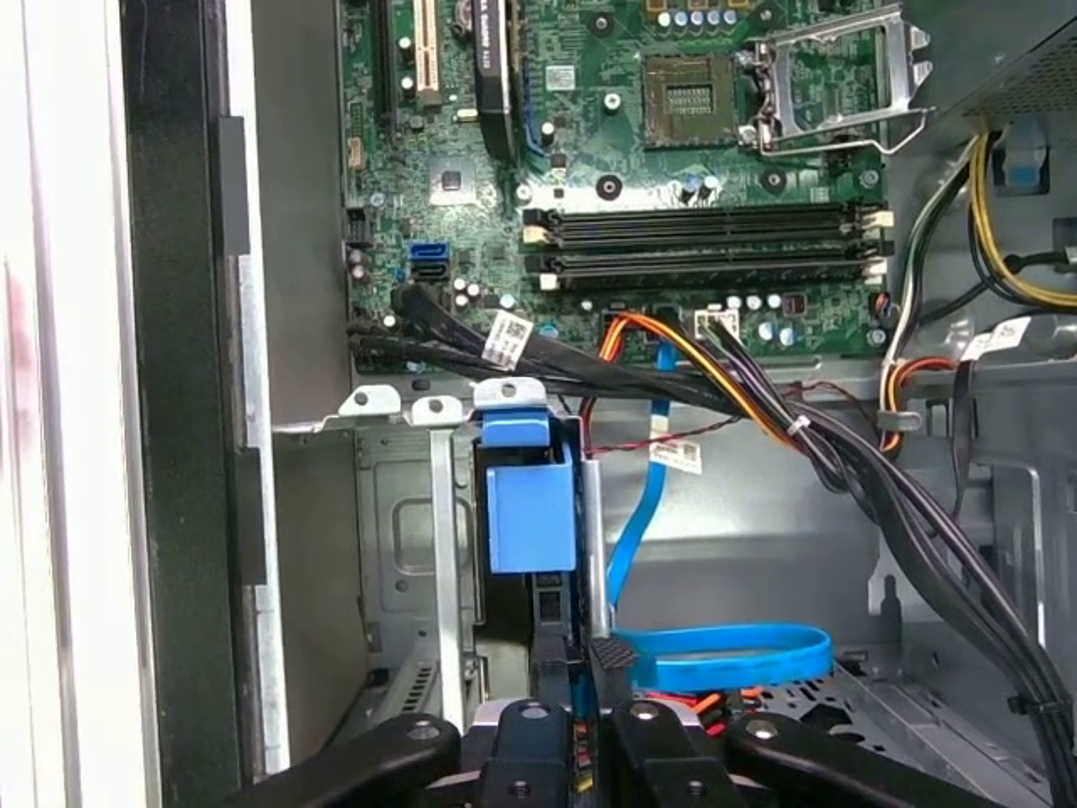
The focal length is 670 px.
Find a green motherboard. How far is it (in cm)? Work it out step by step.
Location: (633, 96)
Edge pixels: (345, 179), (884, 179)
Size in the image = 884 - 345 = 539 px
Real size ≈ 24.6 cm
Depth = focal length * real size / size in the image = 670 * 24.6 / 539 = 30.6 cm
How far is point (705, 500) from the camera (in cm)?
32.4
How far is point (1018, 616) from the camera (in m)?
0.198
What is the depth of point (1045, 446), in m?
0.213
